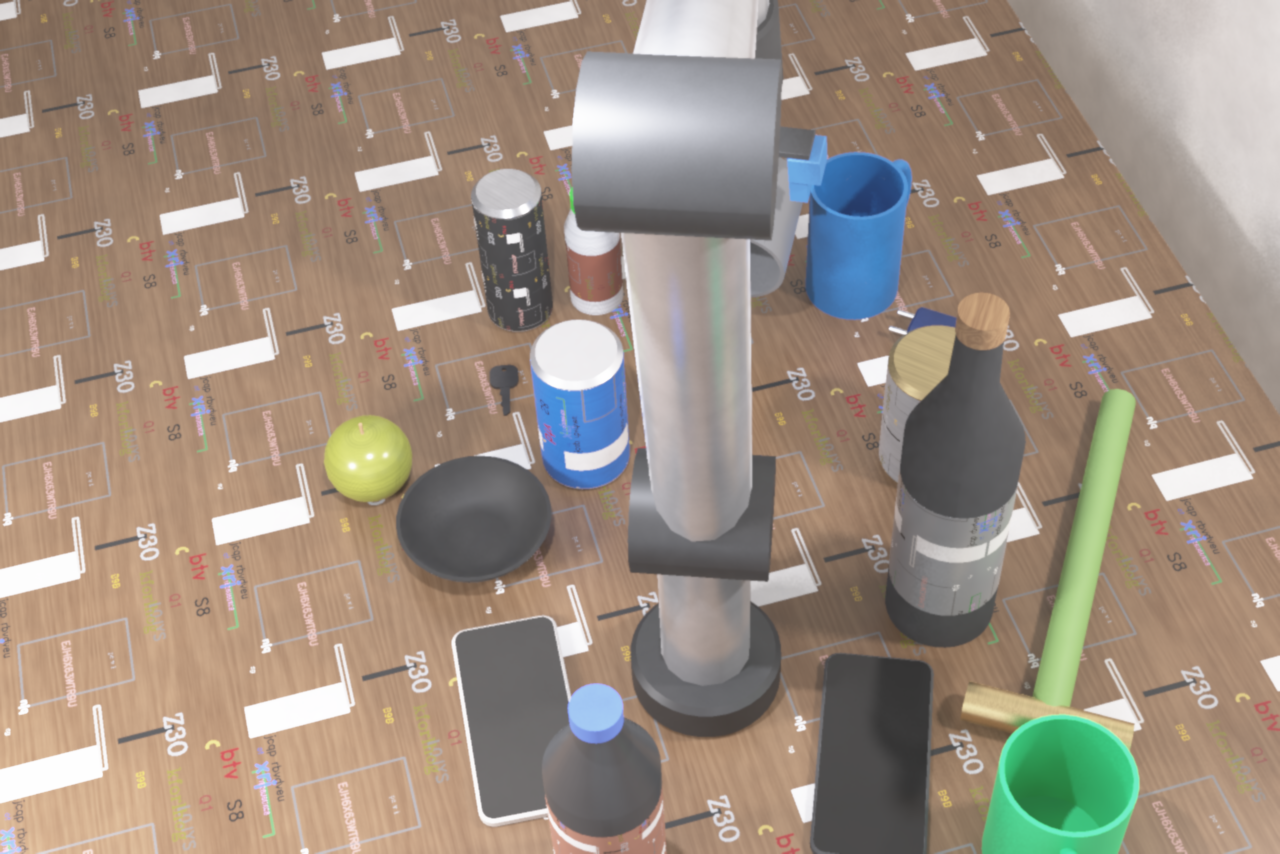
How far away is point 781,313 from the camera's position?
1.512 meters

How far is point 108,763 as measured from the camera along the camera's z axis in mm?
1273

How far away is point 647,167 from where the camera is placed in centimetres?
79.0

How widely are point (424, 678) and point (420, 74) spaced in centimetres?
64.4

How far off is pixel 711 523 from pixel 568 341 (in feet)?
0.919

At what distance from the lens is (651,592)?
4.415 feet

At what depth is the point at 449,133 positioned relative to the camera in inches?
65.48

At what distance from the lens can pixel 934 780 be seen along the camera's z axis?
1.243 metres

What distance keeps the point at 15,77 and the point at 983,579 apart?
40.39 inches

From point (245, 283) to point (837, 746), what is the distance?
0.640 metres

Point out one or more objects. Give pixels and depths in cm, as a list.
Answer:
- can (581, 403): 132.5 cm

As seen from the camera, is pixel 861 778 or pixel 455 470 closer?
pixel 861 778

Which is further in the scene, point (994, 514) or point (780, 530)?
point (780, 530)

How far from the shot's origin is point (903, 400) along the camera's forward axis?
1.325 meters

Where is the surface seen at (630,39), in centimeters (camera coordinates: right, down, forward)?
(-0.9, -35.7, 173.6)

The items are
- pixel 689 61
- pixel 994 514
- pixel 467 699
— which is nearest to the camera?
pixel 689 61

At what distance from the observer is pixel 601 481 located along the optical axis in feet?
4.587

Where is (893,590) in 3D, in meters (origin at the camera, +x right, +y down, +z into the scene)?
(0.174, 0.112, 1.297)
